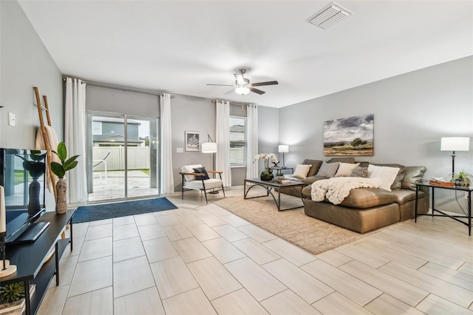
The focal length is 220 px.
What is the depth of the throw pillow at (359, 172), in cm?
437.1
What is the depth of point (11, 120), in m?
2.058
